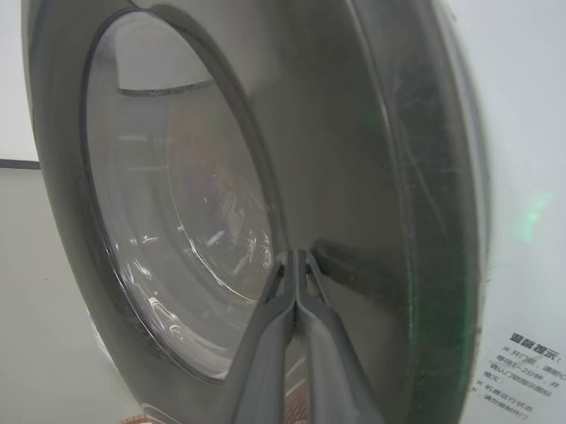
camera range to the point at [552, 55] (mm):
101
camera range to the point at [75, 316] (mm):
686
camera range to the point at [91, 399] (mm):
527
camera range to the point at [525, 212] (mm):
122
